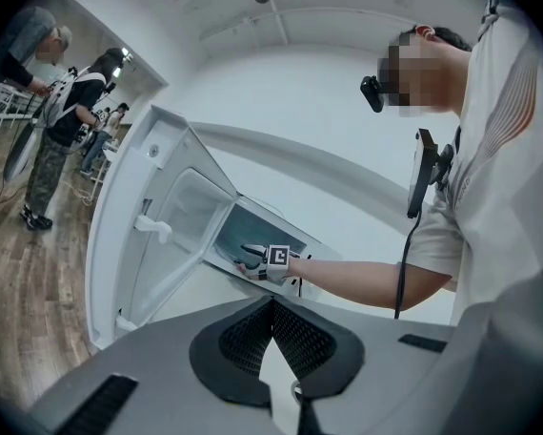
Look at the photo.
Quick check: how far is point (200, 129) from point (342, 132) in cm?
143.4

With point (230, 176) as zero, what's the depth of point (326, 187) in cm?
-26.1

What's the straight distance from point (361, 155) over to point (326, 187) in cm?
27.8

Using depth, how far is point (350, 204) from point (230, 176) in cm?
89.6

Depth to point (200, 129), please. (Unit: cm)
136.7

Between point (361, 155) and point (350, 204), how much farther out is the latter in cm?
11.8

